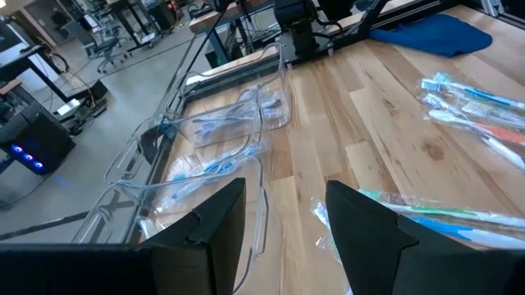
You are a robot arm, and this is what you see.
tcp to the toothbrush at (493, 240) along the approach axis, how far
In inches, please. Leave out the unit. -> 4.4
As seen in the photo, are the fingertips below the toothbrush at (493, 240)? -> no
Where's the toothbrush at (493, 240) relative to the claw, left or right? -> right
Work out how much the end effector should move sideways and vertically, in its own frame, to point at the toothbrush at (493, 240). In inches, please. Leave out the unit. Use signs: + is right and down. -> [8.2, 4.4]
